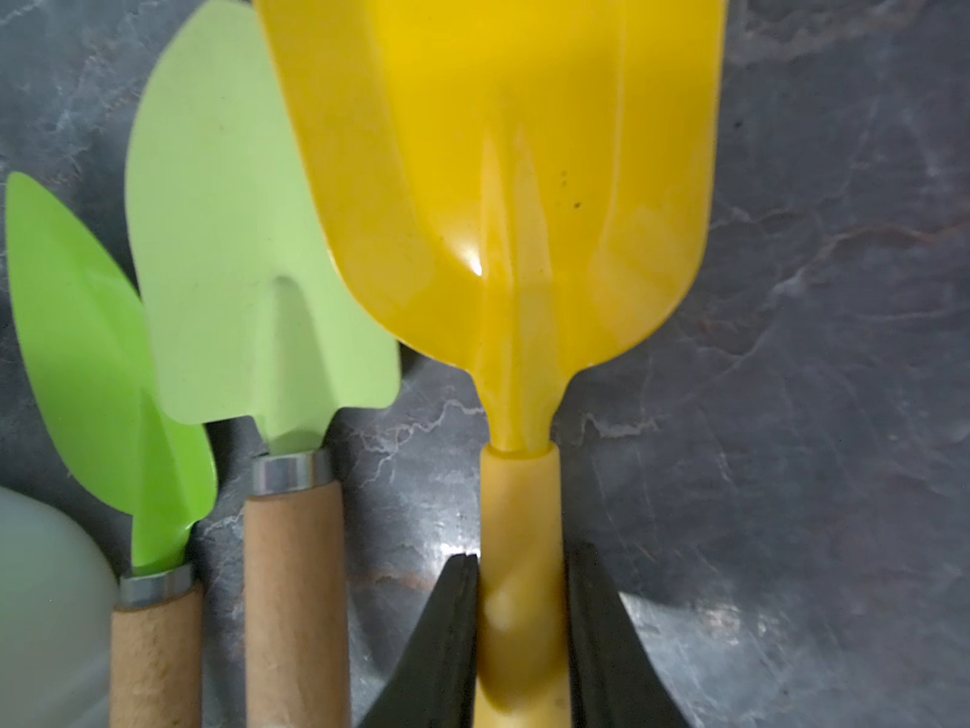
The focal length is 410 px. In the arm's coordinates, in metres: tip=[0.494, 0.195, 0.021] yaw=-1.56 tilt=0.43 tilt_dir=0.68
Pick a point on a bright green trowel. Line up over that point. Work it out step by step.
Bright green trowel: pixel (134, 456)
Spot straight below the gripper: (522, 585)
Offset right in the picture ≈ -0.134 m
Offset up in the picture ≈ 0.012 m
Picture right, in the arm's axes = (cos(yaw), sin(yaw)) = (cos(-1.56), sin(-1.56)) = (0.011, -1.000)
Picture up, in the arm's axes = (-sin(yaw), cos(yaw)) = (1.000, 0.011)
Move = offset right * picture right + offset up * picture up = -0.134 * (0.011, -1.000) + 0.012 * (1.000, 0.011) = (0.011, 0.134) m
New position = tip + move = (0.494, 0.195) + (0.011, 0.134) = (0.505, 0.329) m
Distance to move = sqrt(0.011^2 + 0.134^2) = 0.134 m
Lined up already (within 0.02 m)? 0.134 >= 0.02, so no
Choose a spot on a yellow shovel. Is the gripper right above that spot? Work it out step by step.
Yellow shovel: pixel (506, 132)
Spot straight below the gripper: (522, 585)
Offset right in the picture ≈ -0.001 m
Offset up in the picture ≈ 0.090 m
Picture right, in the arm's axes = (cos(yaw), sin(yaw)) = (cos(-1.56), sin(-1.56)) = (0.011, -1.000)
Picture up, in the arm's axes = (-sin(yaw), cos(yaw)) = (1.000, 0.011)
Move = offset right * picture right + offset up * picture up = -0.001 * (0.011, -1.000) + 0.090 * (1.000, 0.011) = (0.090, 0.002) m
New position = tip + move = (0.494, 0.195) + (0.090, 0.002) = (0.584, 0.197) m
Distance to move = sqrt(0.090^2 + 0.002^2) = 0.090 m
Lined up (within 0.02 m)? 0.090 >= 0.02, so no
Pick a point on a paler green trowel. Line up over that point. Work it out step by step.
Paler green trowel: pixel (268, 344)
Spot straight below the gripper: (522, 585)
Offset right in the picture ≈ -0.071 m
Offset up in the picture ≈ 0.050 m
Picture right, in the arm's axes = (cos(yaw), sin(yaw)) = (cos(-1.56), sin(-1.56)) = (0.011, -1.000)
Picture up, in the arm's axes = (-sin(yaw), cos(yaw)) = (1.000, 0.011)
Move = offset right * picture right + offset up * picture up = -0.071 * (0.011, -1.000) + 0.050 * (1.000, 0.011) = (0.049, 0.072) m
New position = tip + move = (0.494, 0.195) + (0.049, 0.072) = (0.543, 0.267) m
Distance to move = sqrt(0.049^2 + 0.072^2) = 0.087 m
Lined up already (within 0.02 m)? 0.087 >= 0.02, so no
